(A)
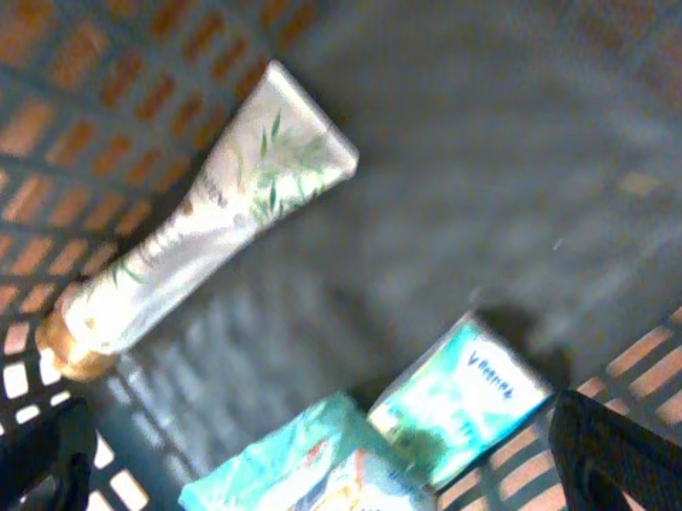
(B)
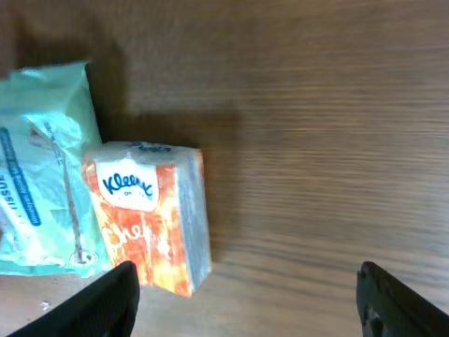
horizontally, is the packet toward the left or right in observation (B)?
Left
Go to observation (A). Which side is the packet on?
Right
